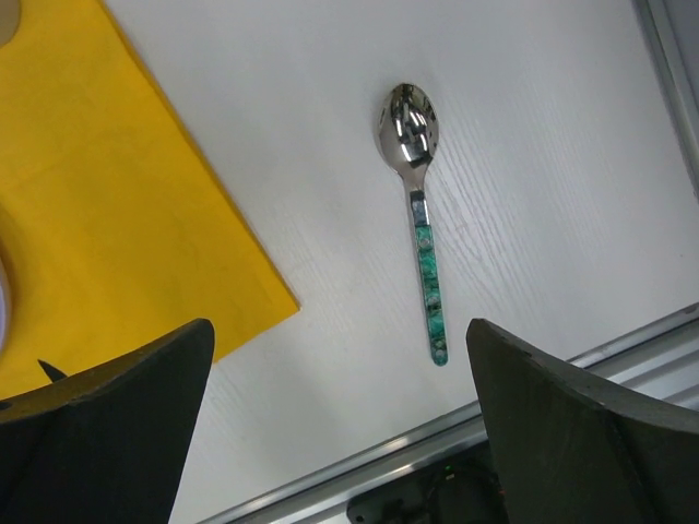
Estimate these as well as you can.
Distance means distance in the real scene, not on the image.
Please estimate how far the spot at (78,505) lies from the spot at (541,472). Tell me briefly. 9.2 cm or so.
closer to camera: the spot at (445,295) or the spot at (541,472)? Tell me briefly. That's the spot at (541,472).
What's the range from the camera to the spot at (640,324)? Tell me briefly. The depth is 34.1 cm.
When you look at this photo, can you tell me which of the two, the spot at (78,505) or the spot at (328,239), is positioned farther away from the camera that took it? Tell me briefly. It would be the spot at (328,239).
The spot at (686,266) is less than 50 cm from camera, true? Reply YES or NO. YES.
